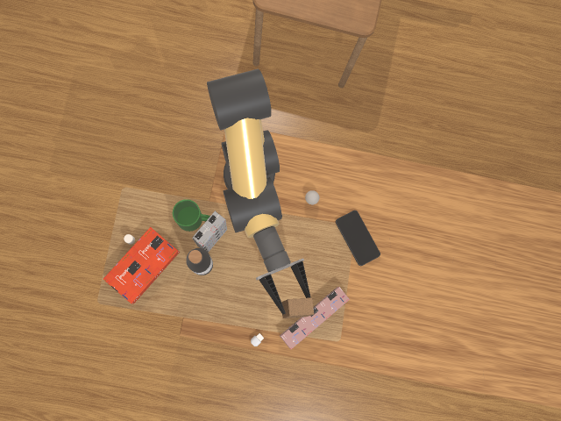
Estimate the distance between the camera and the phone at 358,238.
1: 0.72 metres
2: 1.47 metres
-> 2: 1.47 metres
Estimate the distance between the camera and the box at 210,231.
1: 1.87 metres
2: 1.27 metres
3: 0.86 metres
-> 2: 1.27 metres
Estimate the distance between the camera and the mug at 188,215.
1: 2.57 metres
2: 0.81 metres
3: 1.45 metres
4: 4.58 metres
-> 3: 1.45 metres
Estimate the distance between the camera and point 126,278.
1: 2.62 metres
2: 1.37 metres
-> 2: 1.37 metres
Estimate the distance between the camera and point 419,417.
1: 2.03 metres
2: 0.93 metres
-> 1: 2.03 metres
